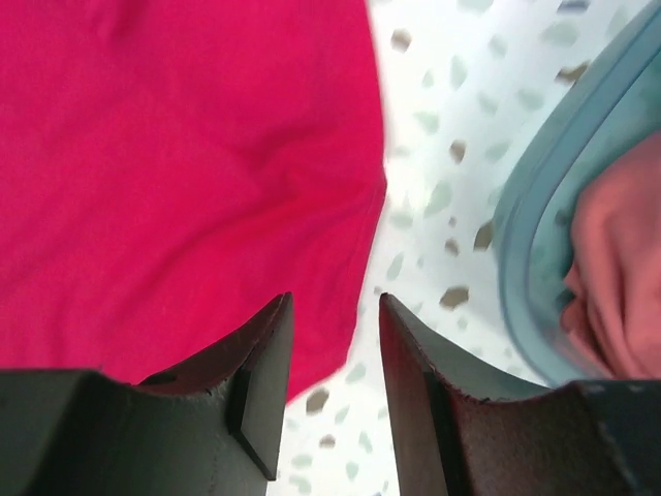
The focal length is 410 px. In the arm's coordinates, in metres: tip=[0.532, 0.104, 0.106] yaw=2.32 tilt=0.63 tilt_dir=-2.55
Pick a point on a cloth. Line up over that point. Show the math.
Cloth: at (191, 145)
Going straight down, the gripper lands at: (318, 246)
Offset right in the picture ≈ -0.066 m
Offset up in the picture ≈ 0.057 m
Picture right, in the arm's axes = (cos(yaw), sin(yaw)) = (cos(2.32), sin(2.32)) = (-0.681, 0.732)
Picture up, in the arm's axes = (-sin(yaw), cos(yaw)) = (-0.732, -0.681)
Move = offset right × picture right + offset up × picture up = -0.066 × (-0.681, 0.732) + 0.057 × (-0.732, -0.681) = (0.003, -0.087) m
New position = tip + move = (0.532, 0.104) + (0.003, -0.087) = (0.535, 0.017) m
Distance to move = √(0.003² + (-0.087)²) = 0.087 m
Lined up before the move (within 0.02 m)? 0.087 ≥ 0.02, so no
